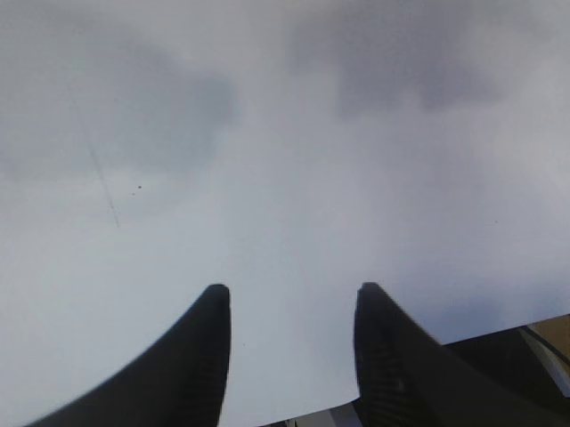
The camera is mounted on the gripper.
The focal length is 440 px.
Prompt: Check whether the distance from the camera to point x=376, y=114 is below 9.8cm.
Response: no

